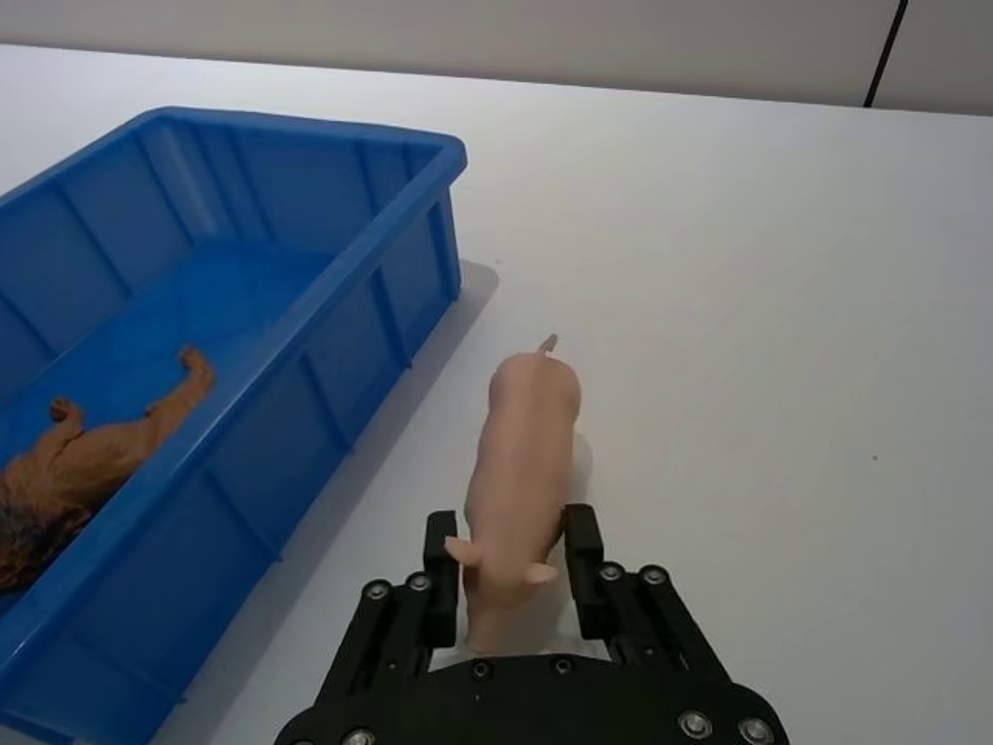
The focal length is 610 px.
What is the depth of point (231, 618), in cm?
19.2
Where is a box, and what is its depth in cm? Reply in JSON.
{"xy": [380, 304], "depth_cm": 22.8}
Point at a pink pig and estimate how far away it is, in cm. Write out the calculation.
Pixel: (526, 444)
Edge pixels: (470, 487), (564, 503)
Size in pixels = √((564 − 470)² + (503 − 487)²) = 95 px
Actual size ≈ 2.8 cm
Depth = focal length × actual size ÷ size in pixels = 610 × 2.8 ÷ 95 = 18.0 cm
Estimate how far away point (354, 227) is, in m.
0.302
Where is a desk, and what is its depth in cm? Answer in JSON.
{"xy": [745, 233], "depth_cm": 31.2}
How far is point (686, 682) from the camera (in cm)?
10.9
